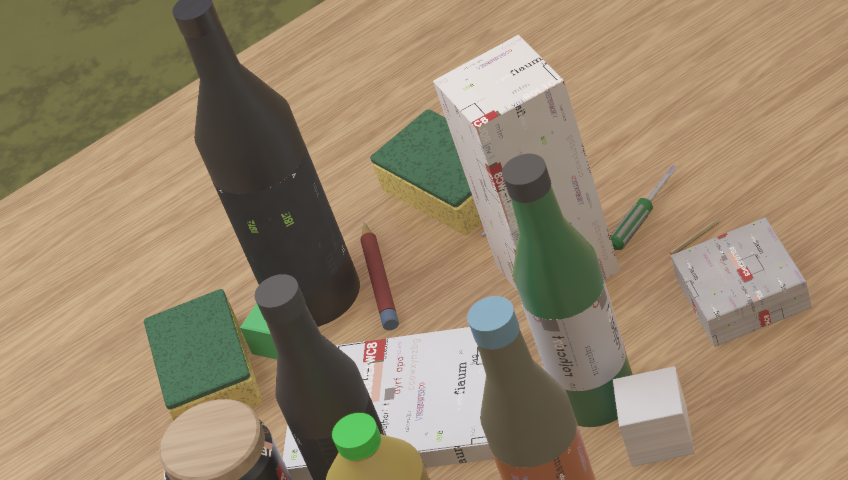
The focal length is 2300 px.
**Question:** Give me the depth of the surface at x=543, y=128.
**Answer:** 1.66m

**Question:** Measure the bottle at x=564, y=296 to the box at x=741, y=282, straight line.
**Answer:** 0.18m

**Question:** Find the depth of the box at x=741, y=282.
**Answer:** 1.69m

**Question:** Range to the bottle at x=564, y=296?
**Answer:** 1.58m

